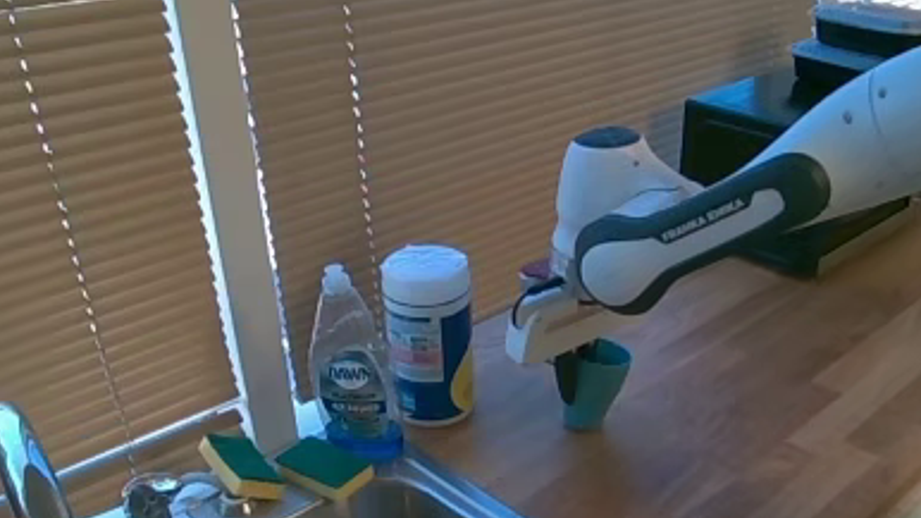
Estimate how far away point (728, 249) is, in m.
0.84
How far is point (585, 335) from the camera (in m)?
1.11
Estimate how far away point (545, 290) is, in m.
1.04
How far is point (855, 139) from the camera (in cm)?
77.5
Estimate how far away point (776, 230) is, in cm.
81.3
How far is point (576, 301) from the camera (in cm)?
106.5
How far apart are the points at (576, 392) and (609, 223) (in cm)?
32.7
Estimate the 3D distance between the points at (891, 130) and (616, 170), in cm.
28.1
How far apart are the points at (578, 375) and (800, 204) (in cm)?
42.2
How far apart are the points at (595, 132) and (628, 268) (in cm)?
18.1
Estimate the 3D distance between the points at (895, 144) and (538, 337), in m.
0.43
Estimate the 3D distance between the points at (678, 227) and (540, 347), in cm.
26.7
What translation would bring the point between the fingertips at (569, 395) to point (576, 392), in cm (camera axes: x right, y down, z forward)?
0.8, -0.3, -1.2
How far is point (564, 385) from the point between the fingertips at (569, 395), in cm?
2.4
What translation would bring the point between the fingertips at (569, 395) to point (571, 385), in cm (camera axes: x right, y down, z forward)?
0.1, -1.2, -3.0
